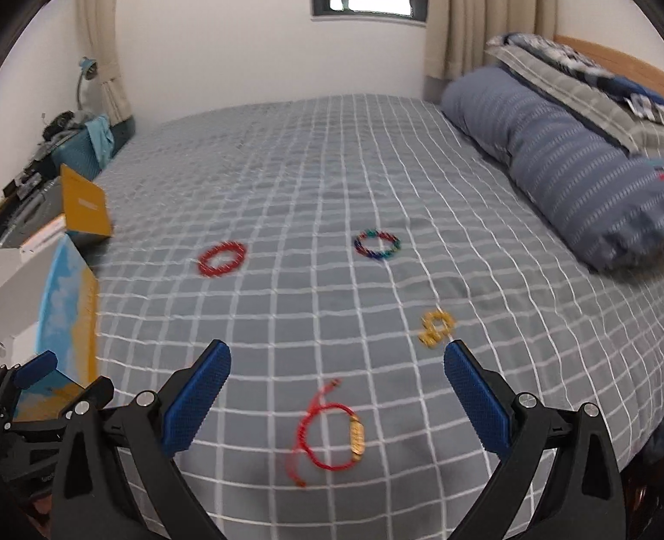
[request] Report the depth value at the spot at pixel (398, 149). Tell me briefly.
[reply] Relative to the camera, the spot at pixel (398, 149) sits at a depth of 673 mm.
[request] Report the depth value at the spot at pixel (183, 289). Tell me briefly.
[reply] Relative to the camera, the spot at pixel (183, 289) sits at a depth of 328 mm.
[request] Report the depth value at the spot at pixel (175, 235). Tell me briefly.
[reply] Relative to the camera, the spot at pixel (175, 235) sits at a depth of 422 mm.
[request] Report the depth value at the spot at pixel (395, 308). Tell me briefly.
[reply] Relative to the camera, the spot at pixel (395, 308) sits at a depth of 299 mm.
[request] Report the depth value at the spot at pixel (524, 225). Tell me briefly.
[reply] Relative to the camera, the spot at pixel (524, 225) sits at a depth of 403 mm.
[request] Report the depth value at the spot at pixel (347, 415). Tell me briefly.
[reply] Relative to the camera, the spot at pixel (347, 415) sits at a depth of 216 mm.
